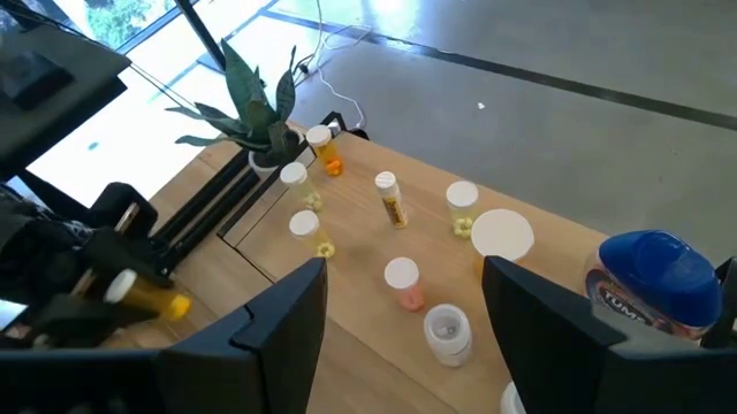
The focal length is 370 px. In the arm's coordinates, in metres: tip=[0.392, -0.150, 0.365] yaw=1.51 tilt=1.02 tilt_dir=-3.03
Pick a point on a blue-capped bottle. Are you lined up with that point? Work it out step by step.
Blue-capped bottle: at (651, 277)
Spot straight below the gripper: (468, 402)
Error right in the picture: about 0.120 m
Error up in the picture: about 0.047 m
Picture right, in the arm's axes = (cos(yaw), sin(yaw)) = (cos(1.51), sin(1.51)) = (0.061, 0.998)
Picture up, in the arm's axes = (-sin(yaw), cos(yaw)) = (-0.998, 0.061)
Move = error right * picture right + error up * picture up = 0.120 * (0.061, 0.998) + 0.047 * (-0.998, 0.061) = (-0.040, 0.123) m
Target = tip + move = (0.392, -0.150) + (-0.040, 0.123) = (0.352, -0.027) m
Distance to move = sqrt((-0.040)^2 + 0.123^2) = 0.129 m
Lined up (within 0.02 m)? 0.129 >= 0.02, so no
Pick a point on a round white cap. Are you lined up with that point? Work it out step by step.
Round white cap: at (502, 237)
Spot straight below the gripper: (468, 402)
Error right in the picture: about 0.045 m
Error up in the picture: about 0.101 m
Picture right, in the arm's axes = (cos(yaw), sin(yaw)) = (cos(1.51), sin(1.51)) = (0.061, 0.998)
Picture up, in the arm's axes = (-sin(yaw), cos(yaw)) = (-0.998, 0.061)
Move = error right * picture right + error up * picture up = 0.045 * (0.061, 0.998) + 0.101 * (-0.998, 0.061) = (-0.098, 0.051) m
Target = tip + move = (0.392, -0.150) + (-0.098, 0.051) = (0.294, -0.099) m
Distance to move = sqrt((-0.098)^2 + 0.051^2) = 0.110 m
Lined up (within 0.02 m)? 0.110 >= 0.02, so no
